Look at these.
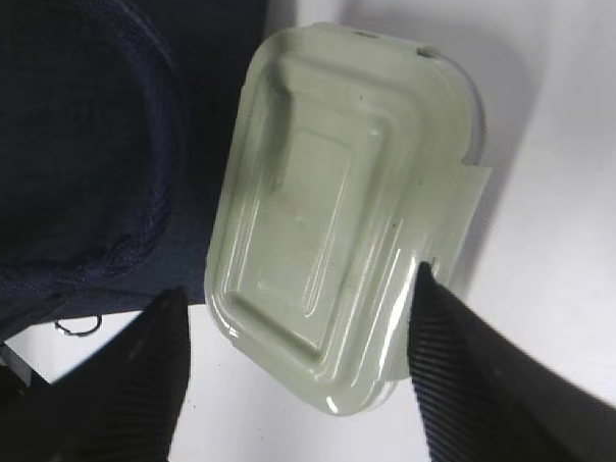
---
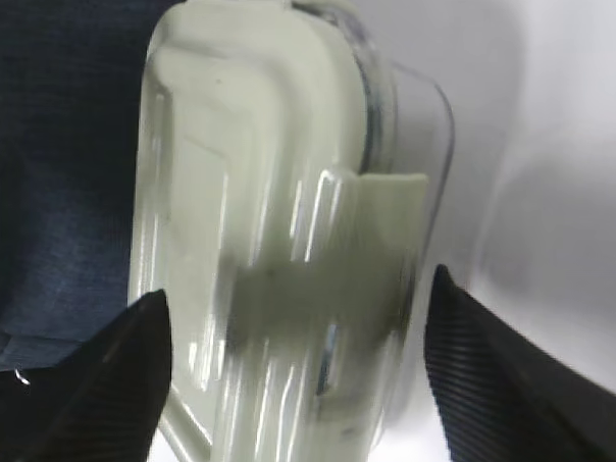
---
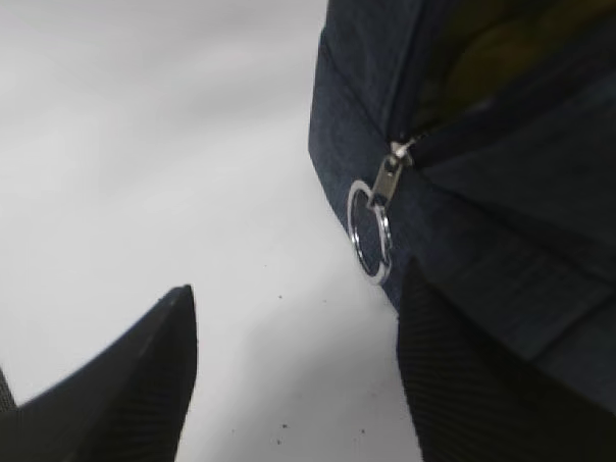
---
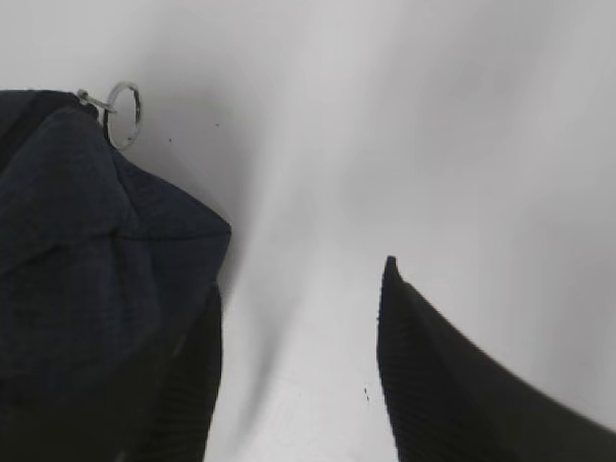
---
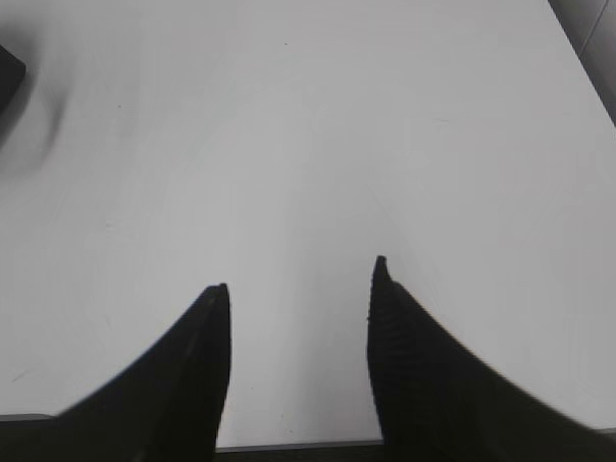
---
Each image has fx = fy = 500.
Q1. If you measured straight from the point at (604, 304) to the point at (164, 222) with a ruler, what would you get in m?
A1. 0.325 m

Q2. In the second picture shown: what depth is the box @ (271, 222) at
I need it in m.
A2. 0.109 m

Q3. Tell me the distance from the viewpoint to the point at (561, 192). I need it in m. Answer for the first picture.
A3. 0.194 m

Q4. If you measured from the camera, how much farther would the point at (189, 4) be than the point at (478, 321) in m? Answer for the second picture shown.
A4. 0.040 m

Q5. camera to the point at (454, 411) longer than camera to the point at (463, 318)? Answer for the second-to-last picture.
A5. No

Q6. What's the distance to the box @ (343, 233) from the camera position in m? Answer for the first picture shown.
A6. 0.188 m

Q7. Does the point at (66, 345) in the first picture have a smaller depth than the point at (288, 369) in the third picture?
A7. No

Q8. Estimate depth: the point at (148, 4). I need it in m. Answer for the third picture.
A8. 0.279 m

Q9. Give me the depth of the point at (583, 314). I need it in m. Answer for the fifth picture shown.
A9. 0.345 m

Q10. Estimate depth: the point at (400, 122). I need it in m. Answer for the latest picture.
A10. 0.446 m

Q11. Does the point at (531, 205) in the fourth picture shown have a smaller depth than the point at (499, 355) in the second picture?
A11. No

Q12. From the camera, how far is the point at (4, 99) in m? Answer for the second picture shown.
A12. 0.167 m

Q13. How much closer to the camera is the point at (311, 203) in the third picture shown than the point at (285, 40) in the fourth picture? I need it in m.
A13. 0.075 m

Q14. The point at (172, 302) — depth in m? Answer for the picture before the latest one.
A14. 0.261 m

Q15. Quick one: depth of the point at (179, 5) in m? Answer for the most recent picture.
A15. 0.550 m

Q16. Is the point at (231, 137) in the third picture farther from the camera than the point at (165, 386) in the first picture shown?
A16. Yes

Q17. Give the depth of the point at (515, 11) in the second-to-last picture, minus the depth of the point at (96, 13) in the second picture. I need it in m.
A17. 0.093 m

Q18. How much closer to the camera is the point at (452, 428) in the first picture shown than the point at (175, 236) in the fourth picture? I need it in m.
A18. 0.172 m

